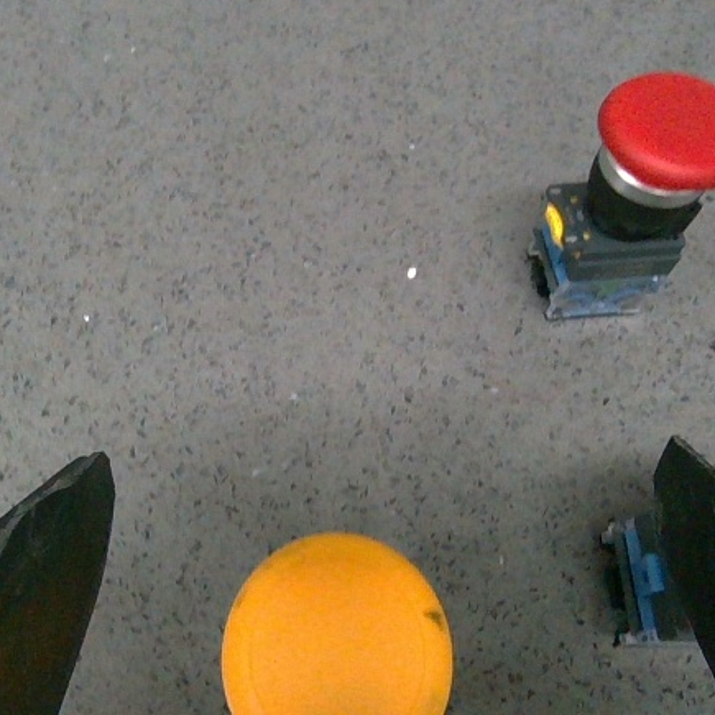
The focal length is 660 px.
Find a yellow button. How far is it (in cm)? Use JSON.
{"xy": [336, 631], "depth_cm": 10.4}
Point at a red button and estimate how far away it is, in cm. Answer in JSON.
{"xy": [676, 130], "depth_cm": 16.3}
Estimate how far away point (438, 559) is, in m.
0.184
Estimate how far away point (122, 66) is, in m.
0.292
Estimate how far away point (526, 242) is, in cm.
24.0
